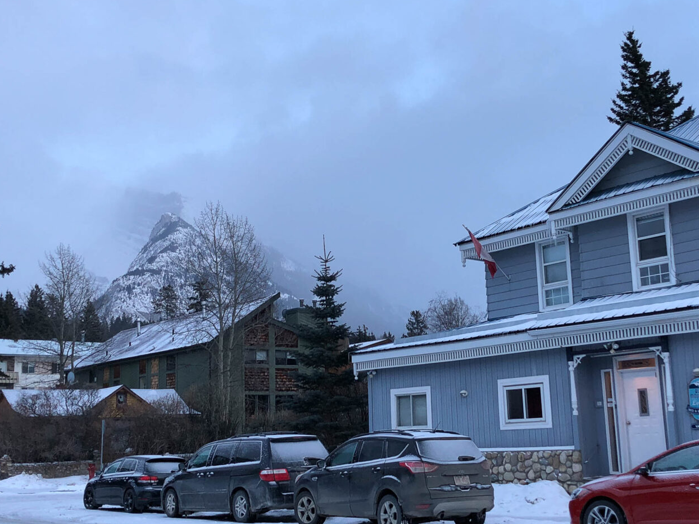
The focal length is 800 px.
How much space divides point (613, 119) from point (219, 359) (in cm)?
2685

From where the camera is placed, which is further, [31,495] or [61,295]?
[61,295]

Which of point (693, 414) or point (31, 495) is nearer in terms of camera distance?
point (693, 414)

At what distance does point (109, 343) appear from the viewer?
225 feet

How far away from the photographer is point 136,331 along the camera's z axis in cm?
6650

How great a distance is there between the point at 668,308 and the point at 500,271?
7.73m

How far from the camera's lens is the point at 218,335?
4525 cm

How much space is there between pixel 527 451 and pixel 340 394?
1841 cm

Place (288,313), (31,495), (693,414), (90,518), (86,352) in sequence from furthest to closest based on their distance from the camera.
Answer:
(86,352) → (288,313) → (31,495) → (90,518) → (693,414)

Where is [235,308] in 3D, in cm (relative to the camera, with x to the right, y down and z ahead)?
(-631, 258, 4443)

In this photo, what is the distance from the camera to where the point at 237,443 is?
1713 cm

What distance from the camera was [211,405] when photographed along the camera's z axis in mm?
37650

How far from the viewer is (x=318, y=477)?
14534mm

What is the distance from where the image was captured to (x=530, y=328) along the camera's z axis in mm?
17785

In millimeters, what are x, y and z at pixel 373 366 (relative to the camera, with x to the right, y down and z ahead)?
(680, 2905, 22297)

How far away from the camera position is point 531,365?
18681 mm

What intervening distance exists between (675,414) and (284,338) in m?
40.0

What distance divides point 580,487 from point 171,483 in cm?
1018

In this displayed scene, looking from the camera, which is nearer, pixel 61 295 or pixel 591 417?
pixel 591 417

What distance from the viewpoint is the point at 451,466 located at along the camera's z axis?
12941 mm

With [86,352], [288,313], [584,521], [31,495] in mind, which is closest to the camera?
[584,521]

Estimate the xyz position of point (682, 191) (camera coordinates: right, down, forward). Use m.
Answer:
(7.32, -1.56, 17.57)

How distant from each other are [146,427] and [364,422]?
9.96 metres
